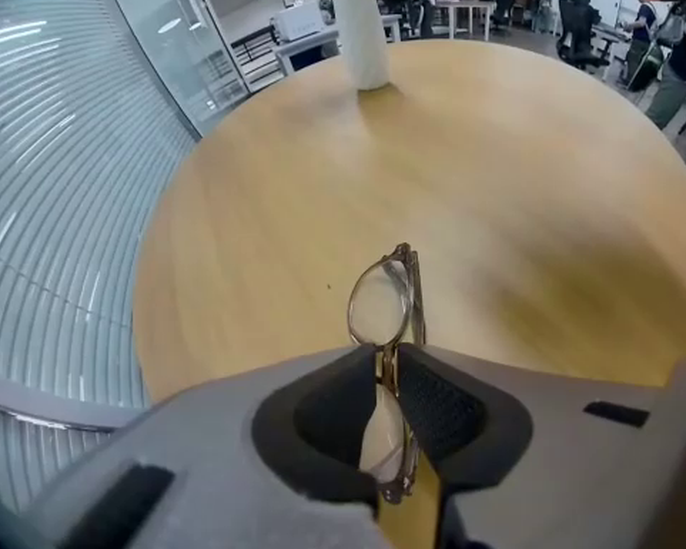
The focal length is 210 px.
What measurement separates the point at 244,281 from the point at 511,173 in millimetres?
286

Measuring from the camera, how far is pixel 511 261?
131mm

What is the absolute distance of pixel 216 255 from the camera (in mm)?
242

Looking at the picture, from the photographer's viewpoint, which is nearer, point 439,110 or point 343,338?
point 343,338

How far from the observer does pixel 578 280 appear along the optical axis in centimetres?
10.4

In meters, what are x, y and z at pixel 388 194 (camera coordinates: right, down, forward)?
(0.043, -0.077, 0.195)

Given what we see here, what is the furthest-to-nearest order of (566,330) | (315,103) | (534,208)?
(315,103)
(534,208)
(566,330)

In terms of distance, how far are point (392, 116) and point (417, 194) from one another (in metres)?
0.167

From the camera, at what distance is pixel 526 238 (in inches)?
5.16

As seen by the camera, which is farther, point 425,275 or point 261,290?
point 261,290

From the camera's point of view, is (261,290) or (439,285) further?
(261,290)

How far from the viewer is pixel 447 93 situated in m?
0.243

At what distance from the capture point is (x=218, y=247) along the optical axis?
0.246 metres

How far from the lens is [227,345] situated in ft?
0.609

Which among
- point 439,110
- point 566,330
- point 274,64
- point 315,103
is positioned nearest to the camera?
point 566,330

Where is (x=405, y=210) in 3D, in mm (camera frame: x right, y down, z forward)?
(56, -57, 181)

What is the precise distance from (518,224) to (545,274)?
4.8cm

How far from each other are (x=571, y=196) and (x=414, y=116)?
22.5 centimetres

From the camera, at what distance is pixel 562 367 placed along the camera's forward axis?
94 millimetres

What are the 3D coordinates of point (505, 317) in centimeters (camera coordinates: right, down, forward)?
(10.7, 3.3, 12.0)

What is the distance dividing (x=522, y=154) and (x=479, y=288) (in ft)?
0.559

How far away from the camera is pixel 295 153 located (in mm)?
282

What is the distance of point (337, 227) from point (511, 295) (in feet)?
0.512
